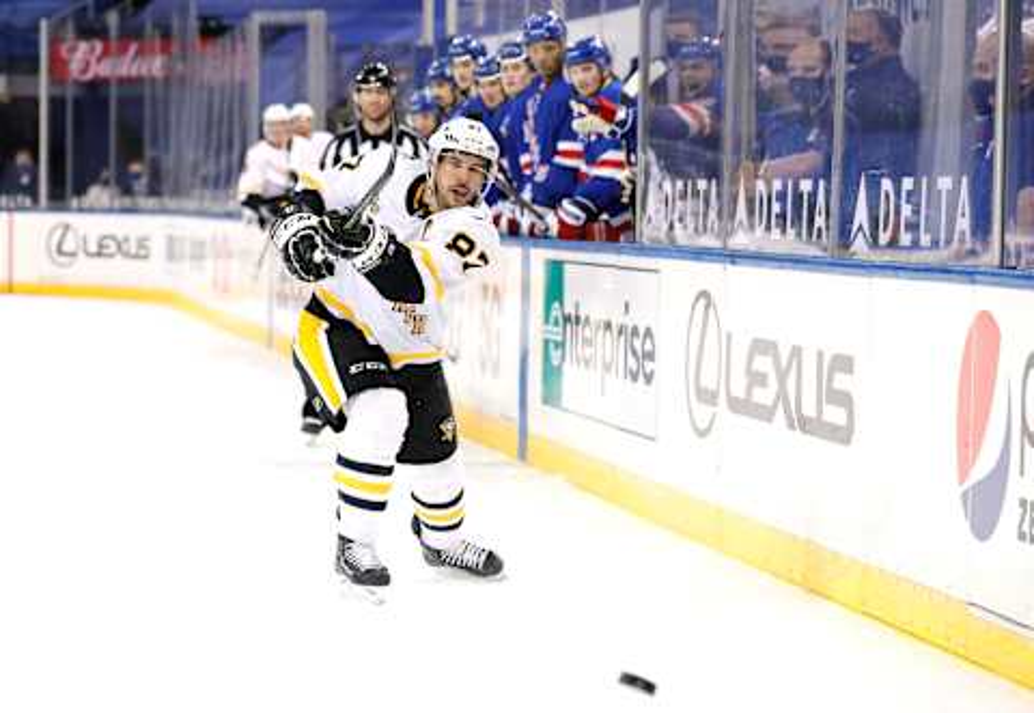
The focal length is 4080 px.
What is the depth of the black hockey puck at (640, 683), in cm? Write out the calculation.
Edge pixels: (618, 675), (657, 690)
Real span ≈ 7.5 cm
Span in the image = sqrt((657 - 618)^2 + (690 - 675)^2) = 42 px
Distance = focal length * real span / span in the image = 4080 * 7.5 / 42 = 728.6 cm
